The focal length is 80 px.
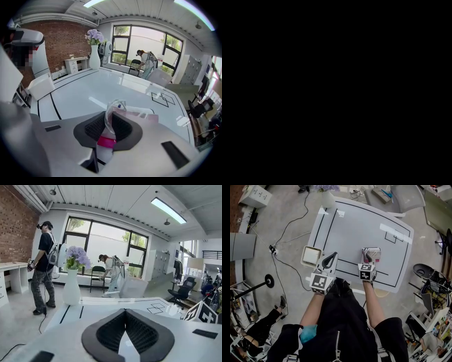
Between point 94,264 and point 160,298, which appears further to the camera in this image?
point 94,264

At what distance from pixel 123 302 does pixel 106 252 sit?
270.9cm

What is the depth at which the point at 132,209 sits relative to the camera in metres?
1.97

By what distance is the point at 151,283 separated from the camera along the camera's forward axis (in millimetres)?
2617

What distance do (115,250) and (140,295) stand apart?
241.1 centimetres

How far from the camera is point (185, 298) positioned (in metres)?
1.58

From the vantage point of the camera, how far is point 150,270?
284.4 cm

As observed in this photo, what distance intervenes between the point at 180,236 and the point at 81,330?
14.196 feet

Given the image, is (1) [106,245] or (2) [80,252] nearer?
(2) [80,252]

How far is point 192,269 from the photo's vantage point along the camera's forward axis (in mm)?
2841

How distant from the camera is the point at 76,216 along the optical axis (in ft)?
7.94

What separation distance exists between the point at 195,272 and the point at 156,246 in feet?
8.82

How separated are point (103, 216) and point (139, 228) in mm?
1520

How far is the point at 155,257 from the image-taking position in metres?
2.65

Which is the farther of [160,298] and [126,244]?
[126,244]

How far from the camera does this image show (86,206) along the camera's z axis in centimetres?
212.8

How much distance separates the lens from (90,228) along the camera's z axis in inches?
105.12

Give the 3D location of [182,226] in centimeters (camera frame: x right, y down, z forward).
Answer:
(257.2, -178.9, 176.4)

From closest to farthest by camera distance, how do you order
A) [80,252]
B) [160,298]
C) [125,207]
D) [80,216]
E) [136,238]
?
[80,252] < [160,298] < [125,207] < [80,216] < [136,238]

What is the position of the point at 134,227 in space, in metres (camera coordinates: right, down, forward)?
(0.892, -1.905, 2.700)

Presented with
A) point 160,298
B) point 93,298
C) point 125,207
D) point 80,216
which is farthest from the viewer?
point 80,216

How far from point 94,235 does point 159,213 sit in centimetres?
242.0

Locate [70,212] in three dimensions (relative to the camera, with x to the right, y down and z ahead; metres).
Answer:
(-1.523, -2.149, 2.168)
